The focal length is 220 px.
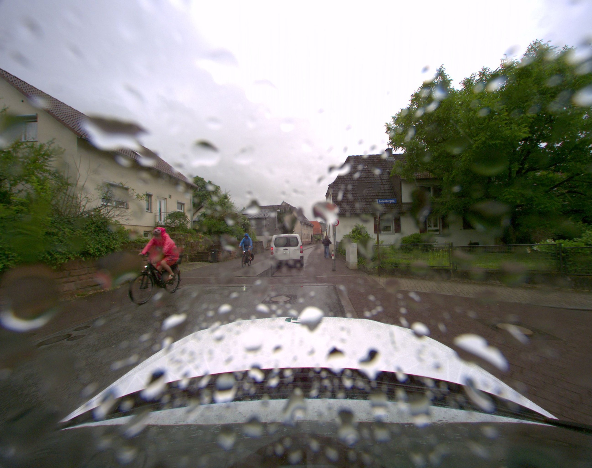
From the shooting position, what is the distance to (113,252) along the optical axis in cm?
710

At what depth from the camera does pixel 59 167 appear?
9582 mm

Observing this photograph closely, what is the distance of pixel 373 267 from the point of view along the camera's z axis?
8.20 metres

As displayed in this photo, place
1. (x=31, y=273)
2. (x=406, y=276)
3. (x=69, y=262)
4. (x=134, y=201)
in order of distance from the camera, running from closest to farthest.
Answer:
(x=31, y=273) → (x=69, y=262) → (x=406, y=276) → (x=134, y=201)

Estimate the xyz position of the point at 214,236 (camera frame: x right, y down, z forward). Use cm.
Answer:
(-817, 36, 2121)

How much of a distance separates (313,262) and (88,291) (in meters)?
9.46

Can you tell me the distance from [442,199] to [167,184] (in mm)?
21690

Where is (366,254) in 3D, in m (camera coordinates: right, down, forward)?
(2.69, 0.86, 8.97)

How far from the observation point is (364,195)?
1885 cm

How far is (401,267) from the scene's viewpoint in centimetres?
790

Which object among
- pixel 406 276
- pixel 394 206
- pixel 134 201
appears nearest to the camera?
pixel 406 276

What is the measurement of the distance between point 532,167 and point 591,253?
8866 millimetres

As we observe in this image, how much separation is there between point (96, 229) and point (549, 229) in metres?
25.5

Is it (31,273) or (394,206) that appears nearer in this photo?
(31,273)

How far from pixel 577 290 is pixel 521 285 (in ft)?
3.62

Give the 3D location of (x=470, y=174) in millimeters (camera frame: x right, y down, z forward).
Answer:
(9129, -3058, 11847)

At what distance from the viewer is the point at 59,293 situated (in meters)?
5.38

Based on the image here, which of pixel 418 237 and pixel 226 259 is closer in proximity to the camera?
pixel 418 237

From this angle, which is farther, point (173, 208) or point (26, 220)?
point (173, 208)

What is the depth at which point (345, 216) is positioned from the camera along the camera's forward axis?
17.6m

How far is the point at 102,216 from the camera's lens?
22.1 ft

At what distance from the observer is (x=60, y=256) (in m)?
5.43

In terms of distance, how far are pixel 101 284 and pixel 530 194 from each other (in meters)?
17.4
